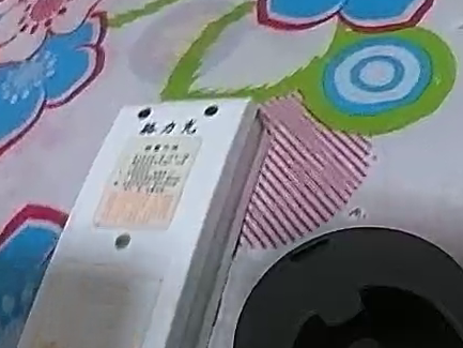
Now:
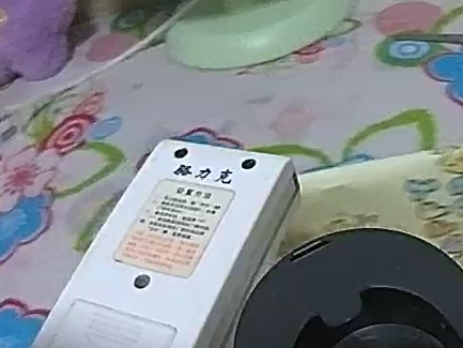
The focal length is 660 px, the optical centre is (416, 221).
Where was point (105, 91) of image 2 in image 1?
out of view
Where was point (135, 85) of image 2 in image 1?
out of view
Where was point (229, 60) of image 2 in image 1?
out of view
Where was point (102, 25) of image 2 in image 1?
out of view
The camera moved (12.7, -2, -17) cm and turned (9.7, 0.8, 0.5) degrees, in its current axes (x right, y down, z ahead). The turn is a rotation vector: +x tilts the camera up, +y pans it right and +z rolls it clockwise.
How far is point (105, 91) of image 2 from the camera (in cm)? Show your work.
Match in image 1: out of view, so can't triangulate
Depth by eye ≈ 51.4 cm
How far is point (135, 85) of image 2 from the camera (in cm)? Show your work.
Match in image 1: out of view, so can't triangulate
Depth by eye ≈ 51.4 cm
